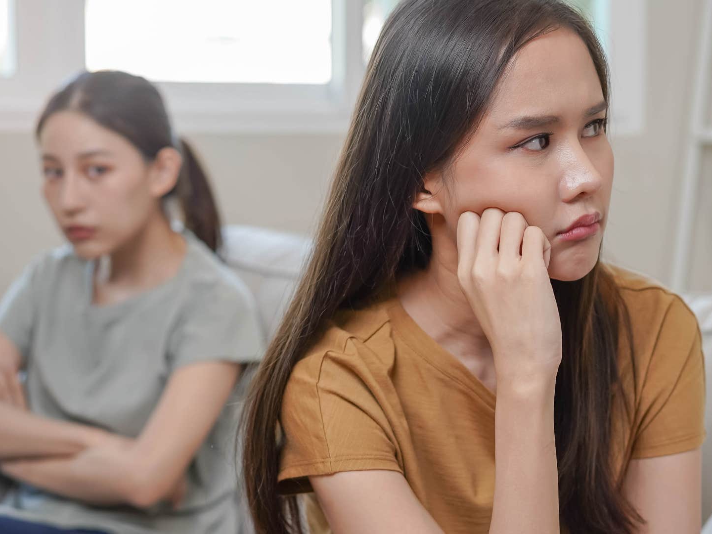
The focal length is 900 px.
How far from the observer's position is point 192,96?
94.9 inches

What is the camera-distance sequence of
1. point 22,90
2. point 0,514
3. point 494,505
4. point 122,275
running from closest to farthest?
point 494,505 → point 0,514 → point 122,275 → point 22,90

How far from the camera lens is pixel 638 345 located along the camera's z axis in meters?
1.02

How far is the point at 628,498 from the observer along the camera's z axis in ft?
3.23

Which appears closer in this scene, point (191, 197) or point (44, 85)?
point (191, 197)

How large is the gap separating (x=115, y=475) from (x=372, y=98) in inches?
28.8

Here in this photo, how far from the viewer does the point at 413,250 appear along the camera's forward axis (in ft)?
3.40

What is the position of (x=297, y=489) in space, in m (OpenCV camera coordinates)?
(-0.06, 0.23, 0.95)

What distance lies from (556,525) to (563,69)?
43cm

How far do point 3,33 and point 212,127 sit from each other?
570 millimetres

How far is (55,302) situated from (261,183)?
3.06 feet

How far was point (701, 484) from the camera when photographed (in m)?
1.16

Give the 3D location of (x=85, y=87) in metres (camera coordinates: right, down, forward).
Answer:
(-0.45, -0.30, 1.50)

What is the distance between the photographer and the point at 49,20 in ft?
7.32

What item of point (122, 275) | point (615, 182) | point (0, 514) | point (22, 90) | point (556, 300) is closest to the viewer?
point (556, 300)

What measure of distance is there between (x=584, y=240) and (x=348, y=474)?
33 cm

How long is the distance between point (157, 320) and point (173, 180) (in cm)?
25

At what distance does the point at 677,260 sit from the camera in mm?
2944

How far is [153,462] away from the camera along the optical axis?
1.32m

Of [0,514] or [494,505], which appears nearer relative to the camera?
[494,505]

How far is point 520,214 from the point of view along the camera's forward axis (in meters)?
0.88

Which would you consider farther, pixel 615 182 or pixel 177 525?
pixel 615 182

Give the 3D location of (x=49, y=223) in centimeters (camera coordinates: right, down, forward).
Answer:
(-76, -11, 222)
